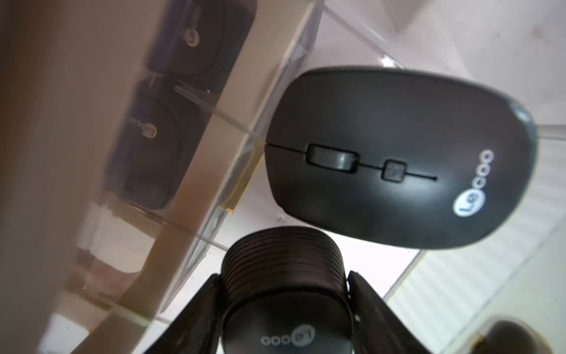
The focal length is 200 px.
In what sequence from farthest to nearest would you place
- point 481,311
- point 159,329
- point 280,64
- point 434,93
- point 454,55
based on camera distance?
point 159,329 > point 481,311 > point 454,55 > point 280,64 > point 434,93

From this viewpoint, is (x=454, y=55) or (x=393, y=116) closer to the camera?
(x=393, y=116)

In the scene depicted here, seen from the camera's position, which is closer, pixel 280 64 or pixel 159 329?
pixel 280 64

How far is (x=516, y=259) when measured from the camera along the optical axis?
16.8cm

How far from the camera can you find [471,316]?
0.18 m

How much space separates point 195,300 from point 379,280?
0.17 m

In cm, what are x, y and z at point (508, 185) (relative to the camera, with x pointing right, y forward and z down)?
(7.2, 6.3, 0.4)

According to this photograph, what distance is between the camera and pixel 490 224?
6.6 centimetres

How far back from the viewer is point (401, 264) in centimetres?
18.0

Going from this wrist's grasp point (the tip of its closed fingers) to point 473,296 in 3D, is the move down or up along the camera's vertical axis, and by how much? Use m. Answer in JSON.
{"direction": "down", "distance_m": 0.052}

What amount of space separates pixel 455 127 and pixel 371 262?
0.505 feet

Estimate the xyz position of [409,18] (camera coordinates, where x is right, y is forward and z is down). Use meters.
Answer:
(0.095, 0.149, -0.110)

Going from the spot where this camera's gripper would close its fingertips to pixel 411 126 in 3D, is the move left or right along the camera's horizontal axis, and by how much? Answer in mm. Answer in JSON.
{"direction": "right", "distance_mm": 41}

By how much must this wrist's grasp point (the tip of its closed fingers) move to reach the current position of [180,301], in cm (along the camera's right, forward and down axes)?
(-11.2, 11.9, 7.9)

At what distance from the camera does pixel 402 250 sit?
0.584 feet

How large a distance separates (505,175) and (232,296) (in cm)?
10.0

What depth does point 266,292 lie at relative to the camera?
0.07 m

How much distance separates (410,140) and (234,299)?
0.266ft

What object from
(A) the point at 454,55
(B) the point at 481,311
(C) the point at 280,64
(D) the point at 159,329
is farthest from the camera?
(D) the point at 159,329

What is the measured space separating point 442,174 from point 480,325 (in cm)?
21.8

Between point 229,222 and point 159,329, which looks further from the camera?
point 159,329

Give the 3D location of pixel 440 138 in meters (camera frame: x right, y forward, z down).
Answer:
(0.049, 0.062, -0.010)

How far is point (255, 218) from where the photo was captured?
0.621ft

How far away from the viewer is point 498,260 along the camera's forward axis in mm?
170

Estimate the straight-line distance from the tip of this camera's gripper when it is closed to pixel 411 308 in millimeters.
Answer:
165

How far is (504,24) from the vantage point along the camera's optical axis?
0.470 feet

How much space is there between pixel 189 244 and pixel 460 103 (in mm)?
124
